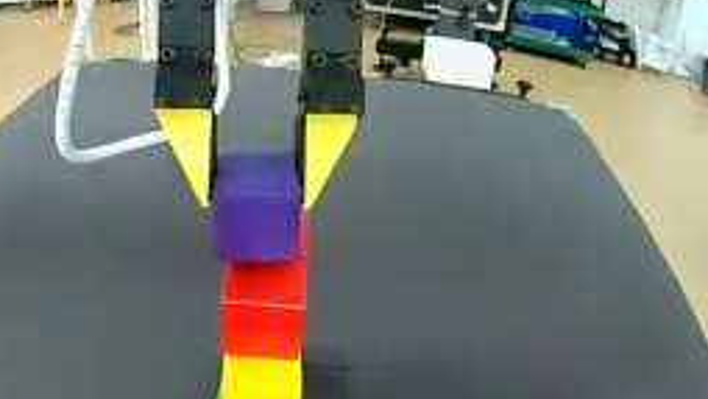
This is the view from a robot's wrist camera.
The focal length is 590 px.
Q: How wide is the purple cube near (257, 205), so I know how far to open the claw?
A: Roughly 3.0 centimeters.
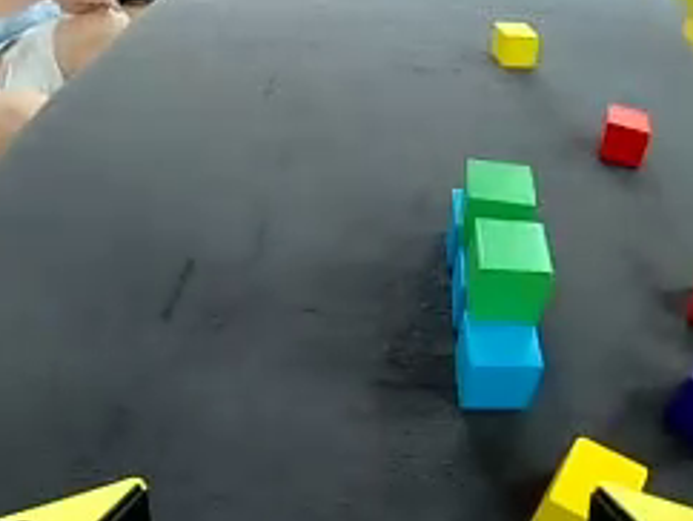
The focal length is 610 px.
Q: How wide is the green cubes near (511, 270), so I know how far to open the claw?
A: Roughly 3.2 centimeters.
